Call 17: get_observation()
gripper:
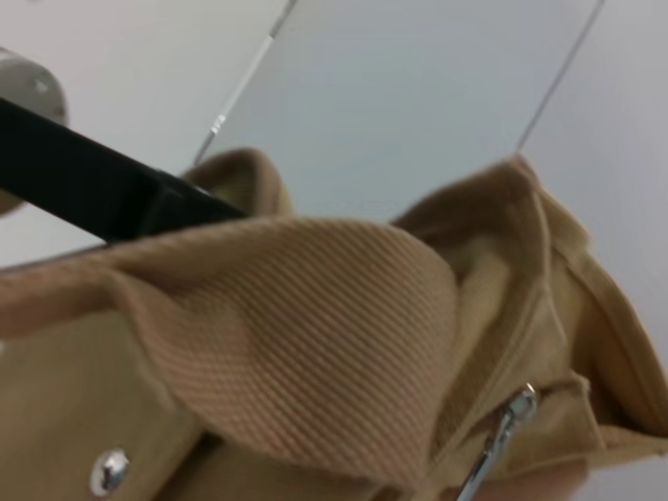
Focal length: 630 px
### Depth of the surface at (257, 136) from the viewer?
about 79.1 centimeters

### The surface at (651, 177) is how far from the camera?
about 54.3 centimeters

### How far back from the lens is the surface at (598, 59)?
about 60.7 centimeters

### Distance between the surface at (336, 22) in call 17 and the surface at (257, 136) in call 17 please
about 17.3 centimeters

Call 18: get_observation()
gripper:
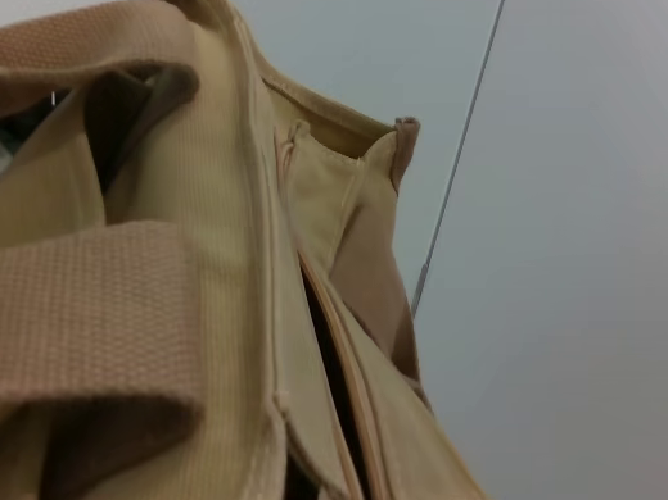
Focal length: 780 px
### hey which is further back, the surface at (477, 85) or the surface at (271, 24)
the surface at (271, 24)

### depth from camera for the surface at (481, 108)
about 59.4 centimeters

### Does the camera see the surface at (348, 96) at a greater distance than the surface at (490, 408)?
yes

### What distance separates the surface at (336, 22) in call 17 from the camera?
about 79.5 centimeters

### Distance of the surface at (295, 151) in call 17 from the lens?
about 75.3 centimeters

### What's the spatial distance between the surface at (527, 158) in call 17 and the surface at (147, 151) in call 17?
about 43.3 centimeters

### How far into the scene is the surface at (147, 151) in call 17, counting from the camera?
about 75.0 centimeters

